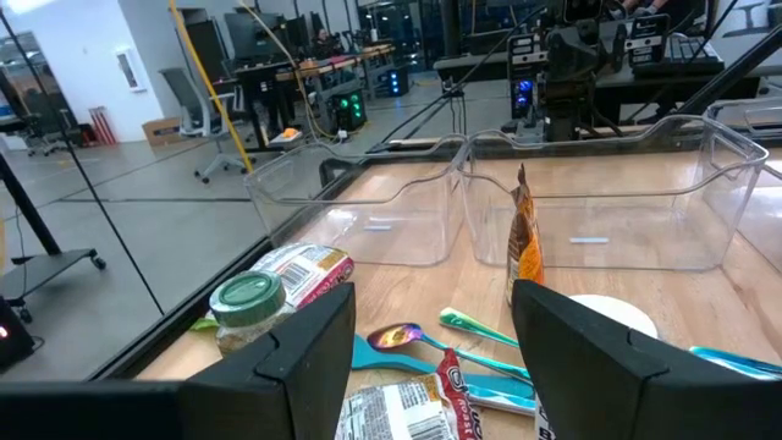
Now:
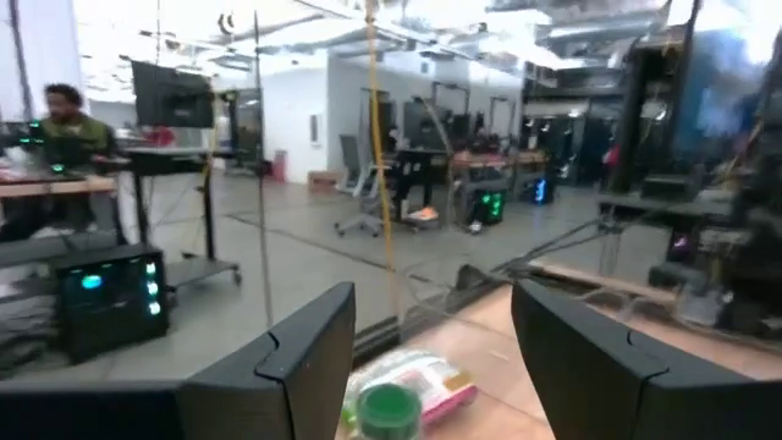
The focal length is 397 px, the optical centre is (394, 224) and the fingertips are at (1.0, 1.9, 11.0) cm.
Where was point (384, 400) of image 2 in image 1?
[240, 287]
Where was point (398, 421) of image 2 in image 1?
[256, 299]
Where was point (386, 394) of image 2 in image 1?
[242, 281]
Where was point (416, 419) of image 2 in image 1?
[276, 291]
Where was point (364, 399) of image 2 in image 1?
[220, 291]
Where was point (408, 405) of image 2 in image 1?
[267, 282]
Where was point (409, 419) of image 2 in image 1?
[269, 295]
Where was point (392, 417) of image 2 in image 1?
[250, 298]
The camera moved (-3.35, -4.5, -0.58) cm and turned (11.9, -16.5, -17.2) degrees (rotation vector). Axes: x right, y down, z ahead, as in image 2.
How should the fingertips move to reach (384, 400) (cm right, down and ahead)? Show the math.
Same point in image 1: (240, 287)
Lens distortion: small
Without the rotation = (240, 287) rotated by (-11.9, 16.5, 17.2) degrees = (333, 336)
Disparity in y = 336 − 400 = -64 px
Pixels from centre = 336 − 224 = 112 px
Depth = (focal length × move down − pixels from centre × move ahead) ÷ disparity = (397 × (-4.5) − 112 × (-0.58)) ÷ (-64) = (-1786.5 − (-64.96)) ÷ (-64) = -1721.54 ÷ (-64) = 26.9 cm
Right of the camera = (x − centre x) × depth ÷ focal length = (384 − 394) × 26.9 ÷ 397 = -0.7 cm
Down from the camera = (y − centre y) × depth ÷ focal length = (400 − 224) × 26.9 ÷ 397 = 11.9 cm
Offset = (right, down, depth) − fingertips = (-0.7, 11.9, 26.9) − (1.0, 1.9, 11.0) = (-1.7, 10.0, 15.9) cm
Between the fingers? no
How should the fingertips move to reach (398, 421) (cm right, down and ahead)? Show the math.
Same point in image 1: (256, 299)
Lens distortion: small
Without the rotation = (256, 299) rotated by (-11.9, 16.5, 17.2) degrees = (343, 353)
Disparity in y = 353 − 421 = -68 px
Pixels from centre = 353 − 224 = 129 px
Depth = (focal length × move down − pixels from centre × move ahead) ÷ disparity = (397 × (-4.5) − 129 × (-0.58)) ÷ (-68) = (-1786.5 − (-74.82)) ÷ (-68) = -1711.68 ÷ (-68) = 25.2 cm
Right of the camera = (x − centre x) × depth ÷ focal length = (398 − 394) × 25.2 ÷ 397 = 0.3 cm
Down from the camera = (y − centre y) × depth ÷ focal length = (421 − 224) × 25.2 ÷ 397 = 12.5 cm
Offset = (right, down, depth) − fingertips = (0.3, 12.5, 25.2) − (1.0, 1.9, 11.0) = (-0.7, 10.6, 14.2) cm
Between the fingers? no
